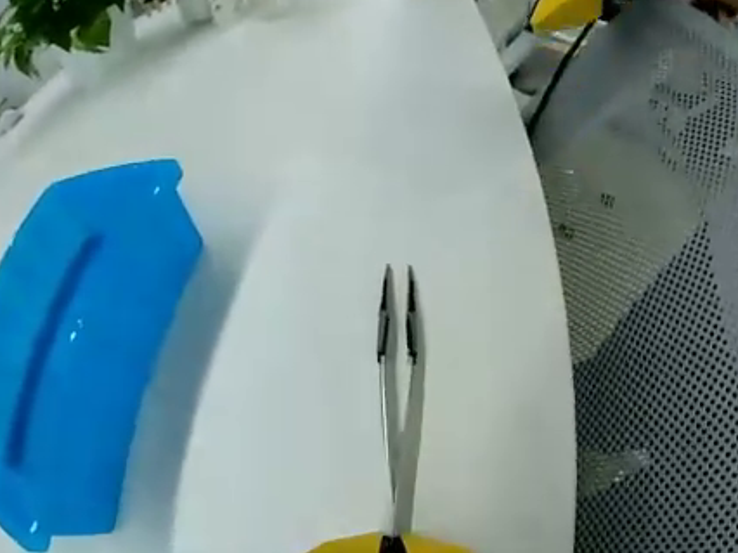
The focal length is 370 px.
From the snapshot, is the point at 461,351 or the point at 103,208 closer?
the point at 461,351

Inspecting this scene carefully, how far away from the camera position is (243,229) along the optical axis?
188mm

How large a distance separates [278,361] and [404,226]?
0.090 metres

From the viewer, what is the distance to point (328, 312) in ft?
0.517

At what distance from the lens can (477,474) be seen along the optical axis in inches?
4.62

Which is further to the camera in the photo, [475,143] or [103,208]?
[475,143]

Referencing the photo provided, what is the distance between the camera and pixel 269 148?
0.229 meters

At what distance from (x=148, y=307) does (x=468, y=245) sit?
152mm

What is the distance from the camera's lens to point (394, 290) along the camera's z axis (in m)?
0.163

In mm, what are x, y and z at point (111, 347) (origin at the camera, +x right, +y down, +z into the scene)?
(-101, 21, 115)

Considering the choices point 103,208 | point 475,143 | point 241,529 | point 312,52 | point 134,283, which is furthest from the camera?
point 312,52

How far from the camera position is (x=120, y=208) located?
0.176 metres

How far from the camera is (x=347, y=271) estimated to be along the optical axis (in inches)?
6.67

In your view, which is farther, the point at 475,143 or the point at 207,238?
the point at 475,143

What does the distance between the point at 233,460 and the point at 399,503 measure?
0.067 m

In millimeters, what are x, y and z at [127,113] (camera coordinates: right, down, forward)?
(-260, -194, 309)

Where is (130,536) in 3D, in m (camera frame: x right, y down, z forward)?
(-0.108, 0.103, 0.103)

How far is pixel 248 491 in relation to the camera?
0.383ft

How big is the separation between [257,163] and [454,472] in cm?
20.5

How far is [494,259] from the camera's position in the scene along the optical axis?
0.561 feet

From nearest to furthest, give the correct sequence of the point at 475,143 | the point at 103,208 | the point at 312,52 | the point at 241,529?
the point at 241,529
the point at 103,208
the point at 475,143
the point at 312,52

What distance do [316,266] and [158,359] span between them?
8.7 centimetres

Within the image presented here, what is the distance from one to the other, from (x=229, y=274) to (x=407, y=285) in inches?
3.42
